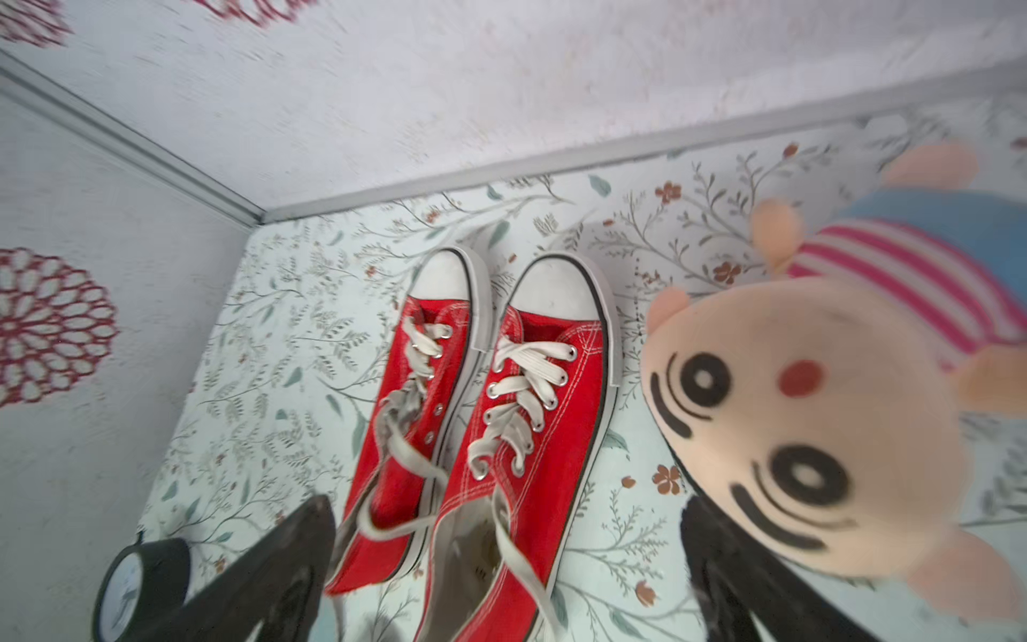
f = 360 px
The span of the shoe located at [397, 489] from edge to edge is 6 cm.
The 3D distance between the white toe cap located at [554, 292] and the shoe located at [397, 489] comes to 16 cm.
The shoe located at [397, 489] sits 24 cm from the camera.
